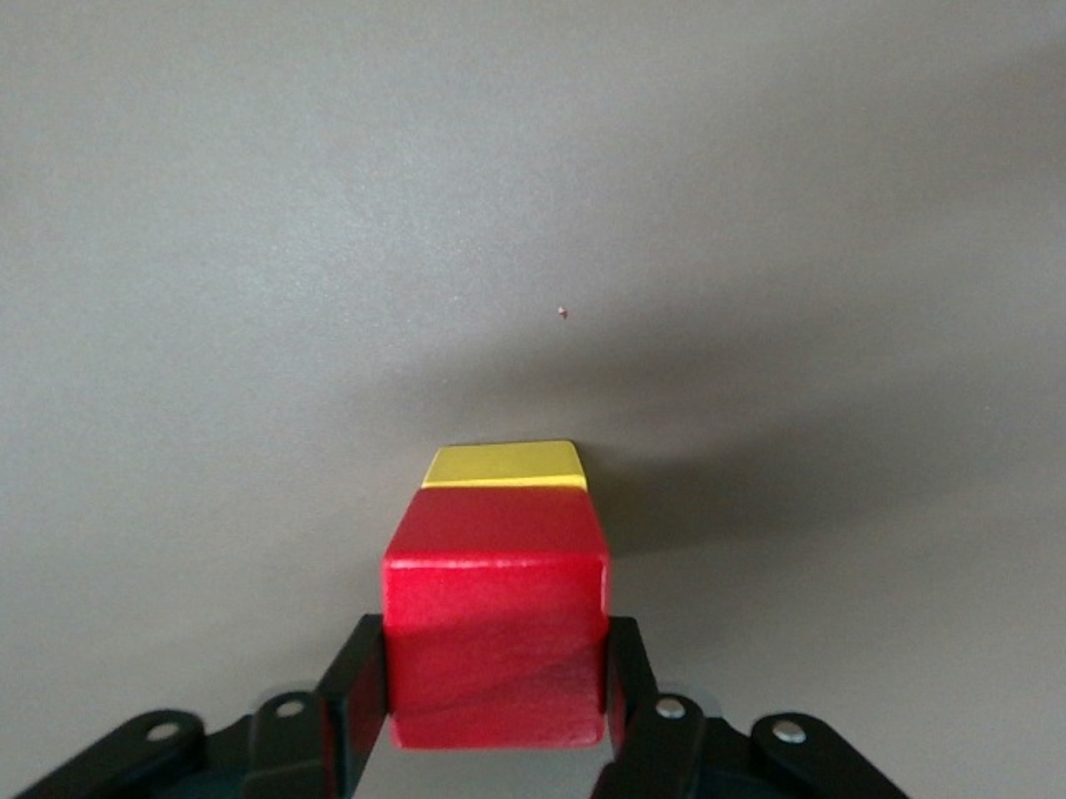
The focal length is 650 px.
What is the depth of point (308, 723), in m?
0.11
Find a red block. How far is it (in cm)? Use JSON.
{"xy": [495, 620], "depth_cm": 14.5}
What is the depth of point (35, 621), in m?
0.24
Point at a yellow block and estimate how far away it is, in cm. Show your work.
Pixel: (502, 465)
Endpoints: (432, 463), (582, 465)
Span in the image = sqrt((582 - 432)**2 + (465 - 463)**2) = 150 px
Actual span ~ 5.0 cm
Depth = focal length * actual span / span in the image = 650 * 5.0 / 150 = 21.7 cm
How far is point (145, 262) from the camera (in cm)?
22.2
